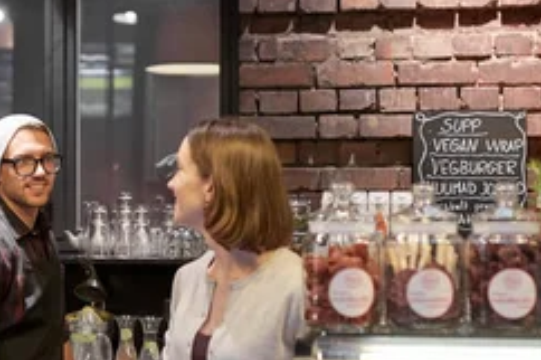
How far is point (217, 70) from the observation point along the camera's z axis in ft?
15.8

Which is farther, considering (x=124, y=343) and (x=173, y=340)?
(x=124, y=343)

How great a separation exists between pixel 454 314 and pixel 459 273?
0.24 feet

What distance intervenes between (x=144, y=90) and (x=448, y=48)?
1.29 meters

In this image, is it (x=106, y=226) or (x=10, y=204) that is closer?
(x=10, y=204)

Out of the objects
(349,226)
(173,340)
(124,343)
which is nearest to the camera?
(349,226)

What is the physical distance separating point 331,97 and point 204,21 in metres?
0.74

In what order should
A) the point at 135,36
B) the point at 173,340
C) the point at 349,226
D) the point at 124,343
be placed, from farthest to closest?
the point at 135,36, the point at 124,343, the point at 173,340, the point at 349,226

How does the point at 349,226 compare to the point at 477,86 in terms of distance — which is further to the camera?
the point at 477,86

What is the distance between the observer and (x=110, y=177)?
4896 millimetres

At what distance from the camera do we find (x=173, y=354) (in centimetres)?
300

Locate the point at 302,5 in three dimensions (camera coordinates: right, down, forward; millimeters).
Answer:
(122, -665, 4482)

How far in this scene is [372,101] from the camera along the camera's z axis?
14.6ft

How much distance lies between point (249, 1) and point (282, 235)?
171cm

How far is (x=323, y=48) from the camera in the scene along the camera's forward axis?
14.7 ft

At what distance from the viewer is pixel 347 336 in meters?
2.13

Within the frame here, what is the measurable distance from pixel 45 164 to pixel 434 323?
156 cm

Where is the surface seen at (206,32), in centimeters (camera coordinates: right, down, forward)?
(-27, -61, 487)

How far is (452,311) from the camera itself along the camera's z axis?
2187mm

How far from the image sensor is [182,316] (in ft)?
9.97

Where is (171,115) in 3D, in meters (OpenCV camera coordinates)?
(-0.42, -0.27, 4.89)

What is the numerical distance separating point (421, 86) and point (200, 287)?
169 centimetres

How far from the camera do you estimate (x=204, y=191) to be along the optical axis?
2944mm
